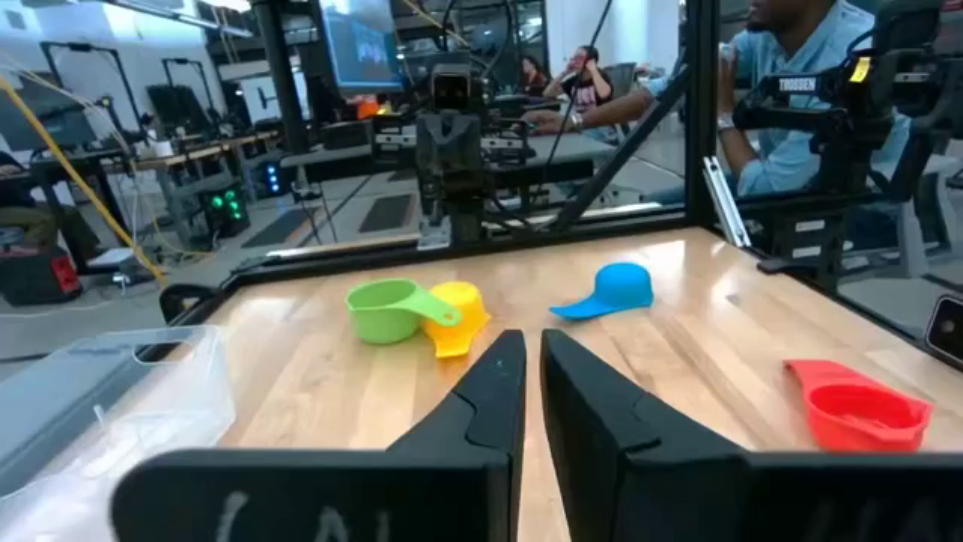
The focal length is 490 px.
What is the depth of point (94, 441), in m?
0.413
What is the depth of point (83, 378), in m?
0.421
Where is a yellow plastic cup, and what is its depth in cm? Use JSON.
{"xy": [459, 294], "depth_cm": 53.1}
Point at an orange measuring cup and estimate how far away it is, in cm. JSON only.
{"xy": [864, 419], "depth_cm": 30.8}
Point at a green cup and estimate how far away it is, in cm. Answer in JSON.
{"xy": [388, 321], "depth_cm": 51.1}
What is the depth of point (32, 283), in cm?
348.5
